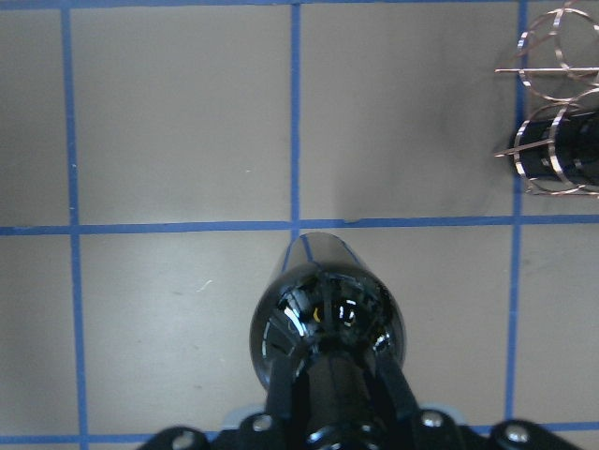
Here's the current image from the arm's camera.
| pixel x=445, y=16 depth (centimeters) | 46.2 |
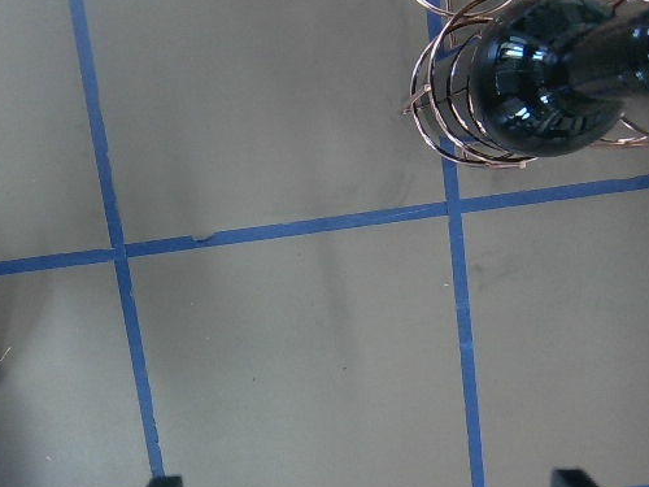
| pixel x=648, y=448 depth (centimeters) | 45.9 |
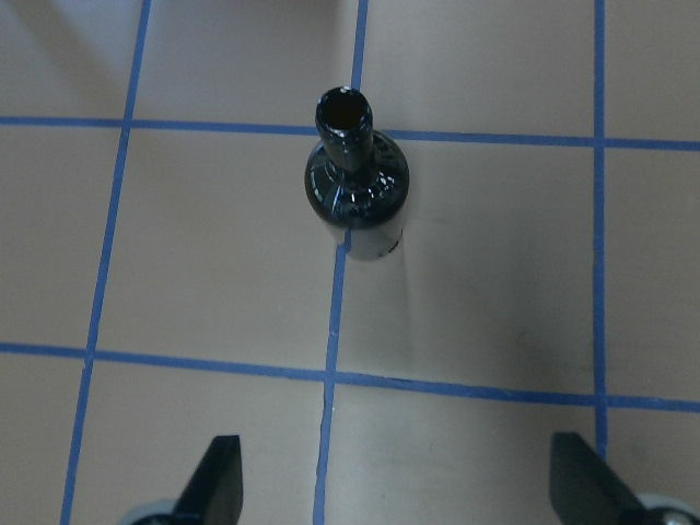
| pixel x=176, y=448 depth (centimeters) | 47.2 |
